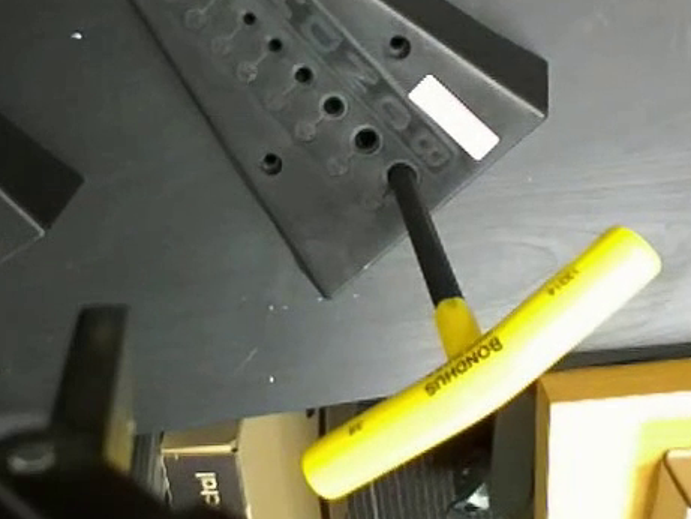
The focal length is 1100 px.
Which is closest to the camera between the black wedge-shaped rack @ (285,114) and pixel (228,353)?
black wedge-shaped rack @ (285,114)

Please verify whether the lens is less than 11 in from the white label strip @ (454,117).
no

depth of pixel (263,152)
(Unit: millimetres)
488

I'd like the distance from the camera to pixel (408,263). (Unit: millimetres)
564

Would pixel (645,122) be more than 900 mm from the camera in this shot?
no

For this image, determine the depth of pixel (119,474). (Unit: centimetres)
11.2

